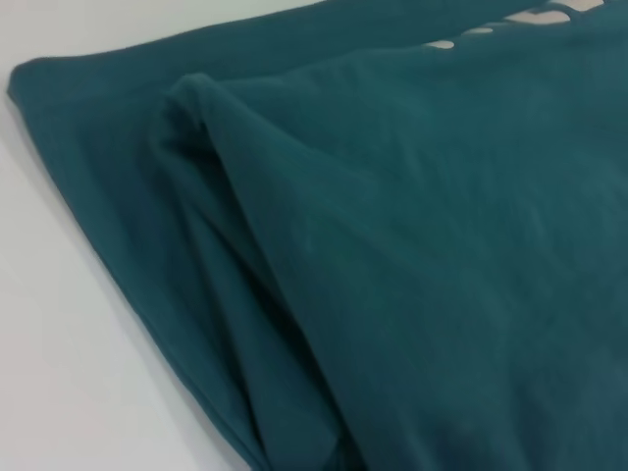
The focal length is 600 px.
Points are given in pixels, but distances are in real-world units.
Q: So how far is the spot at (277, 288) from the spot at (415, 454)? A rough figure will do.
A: Looks like 7 centimeters.
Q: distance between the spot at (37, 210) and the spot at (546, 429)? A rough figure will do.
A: Best guess: 19 centimeters.
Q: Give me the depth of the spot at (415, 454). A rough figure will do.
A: I'd estimate 18 centimeters.
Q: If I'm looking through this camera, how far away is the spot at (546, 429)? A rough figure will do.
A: Close to 20 centimeters.
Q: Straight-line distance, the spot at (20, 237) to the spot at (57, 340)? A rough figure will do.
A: Straight line: 4 centimeters.
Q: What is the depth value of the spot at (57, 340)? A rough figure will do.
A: I'd estimate 20 centimeters.
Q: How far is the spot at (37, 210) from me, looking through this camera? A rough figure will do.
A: Roughly 22 centimeters from the viewpoint.
